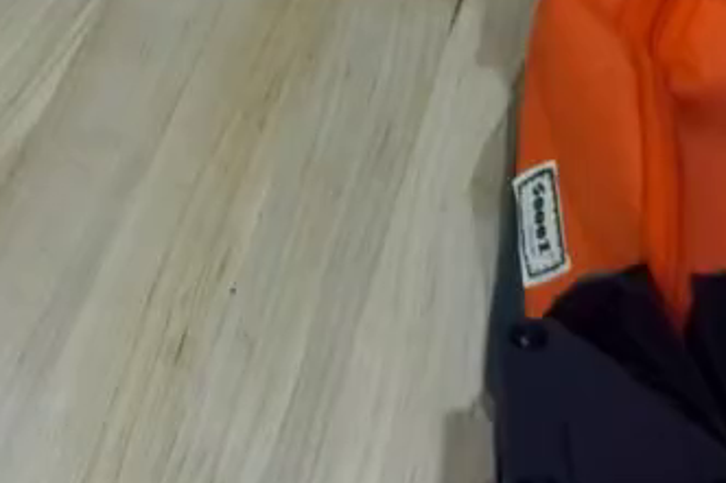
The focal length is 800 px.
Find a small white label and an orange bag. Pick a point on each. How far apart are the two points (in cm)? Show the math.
Small white label: pixel (541, 221), depth ≈ 23.4 cm
Orange bag: pixel (668, 68), depth ≈ 22.4 cm
Difference across the image ≈ 5.5 cm
Depth difference = 23.4 - 22.4 = 1.0 cm
Distance = sqrt(difference across the image^2 + depth difference^2) = sqrt(5.5^2 + 1.0^2) = 5.6 cm
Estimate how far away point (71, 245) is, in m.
0.28
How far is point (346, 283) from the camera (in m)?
0.28
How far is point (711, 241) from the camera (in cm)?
22.4
